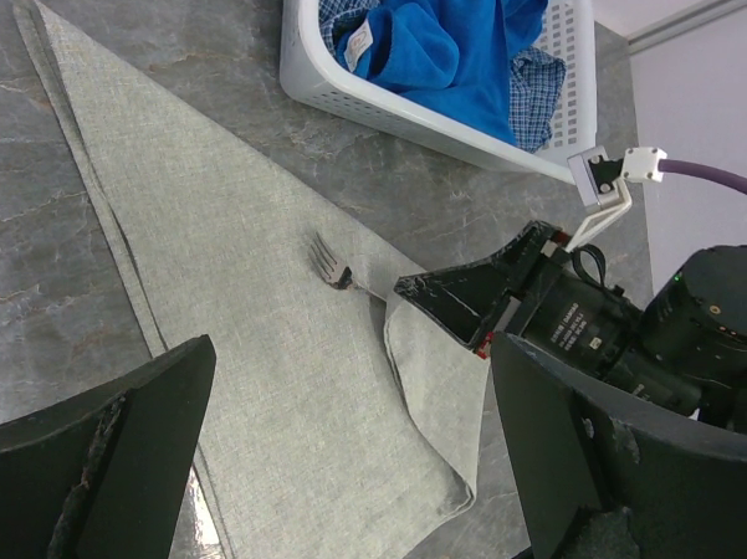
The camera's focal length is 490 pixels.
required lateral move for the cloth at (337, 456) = Left
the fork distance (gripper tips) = 26.2 centimeters
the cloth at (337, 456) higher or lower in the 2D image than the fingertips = Lower
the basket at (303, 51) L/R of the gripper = Left
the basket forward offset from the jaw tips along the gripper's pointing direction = 22.0 centimeters
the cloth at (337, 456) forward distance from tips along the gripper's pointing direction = 6.6 centimeters
